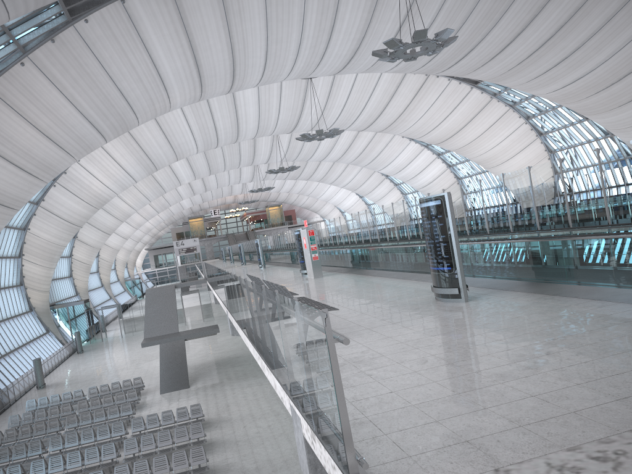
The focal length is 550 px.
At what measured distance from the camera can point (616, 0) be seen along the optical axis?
31.0m

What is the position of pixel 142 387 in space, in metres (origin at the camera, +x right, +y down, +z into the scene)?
(-8.88, 7.71, 28.07)

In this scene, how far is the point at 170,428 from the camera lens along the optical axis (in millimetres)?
20050

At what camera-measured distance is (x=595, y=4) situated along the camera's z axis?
31.2 m

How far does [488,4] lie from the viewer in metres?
30.5

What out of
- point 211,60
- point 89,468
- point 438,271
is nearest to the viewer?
point 438,271

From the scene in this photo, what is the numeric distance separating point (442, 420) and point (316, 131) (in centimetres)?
3911

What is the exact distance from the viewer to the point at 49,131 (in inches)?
1069

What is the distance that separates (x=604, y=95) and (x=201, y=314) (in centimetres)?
4349

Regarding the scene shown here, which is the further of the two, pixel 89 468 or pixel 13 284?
pixel 13 284

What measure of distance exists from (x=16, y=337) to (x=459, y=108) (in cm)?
4112

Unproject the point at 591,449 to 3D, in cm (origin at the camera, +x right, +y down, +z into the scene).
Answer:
(165, 127, 327)

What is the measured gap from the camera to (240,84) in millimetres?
33537

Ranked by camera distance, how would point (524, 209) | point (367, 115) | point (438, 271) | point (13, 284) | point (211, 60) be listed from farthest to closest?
1. point (367, 115)
2. point (13, 284)
3. point (211, 60)
4. point (524, 209)
5. point (438, 271)

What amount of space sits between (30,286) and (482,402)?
47.5 metres

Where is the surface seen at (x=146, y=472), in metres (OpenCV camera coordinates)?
(-4.88, 6.78, 15.75)

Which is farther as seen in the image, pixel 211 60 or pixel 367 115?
pixel 367 115

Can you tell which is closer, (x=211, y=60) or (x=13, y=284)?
(x=211, y=60)

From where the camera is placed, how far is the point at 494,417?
3.99m

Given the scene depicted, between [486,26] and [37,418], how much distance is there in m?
31.2

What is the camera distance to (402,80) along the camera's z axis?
4700cm

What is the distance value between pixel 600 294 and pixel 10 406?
1248 inches

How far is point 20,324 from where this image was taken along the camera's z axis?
134ft
